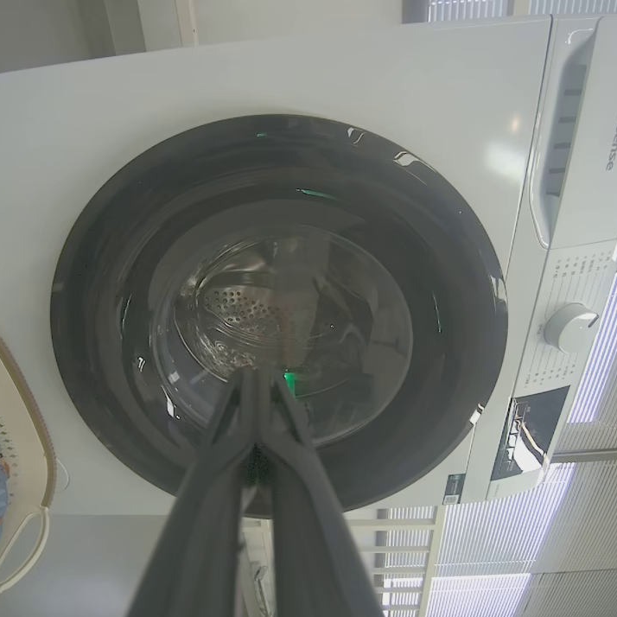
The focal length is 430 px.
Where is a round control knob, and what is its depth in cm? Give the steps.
Pixel: (568, 326)
Edge pixels: (558, 349), (583, 304)
Size in the image = sqrt((583 - 558)**2 + (349 - 304)**2) = 51 px
Actual size ~ 5.1 cm
Depth = focal length * actual size / size in the image = 430 * 5.1 / 51 = 43.0 cm
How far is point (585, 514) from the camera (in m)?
1.761
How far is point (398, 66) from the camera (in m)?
0.325
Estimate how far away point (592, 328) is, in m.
0.427
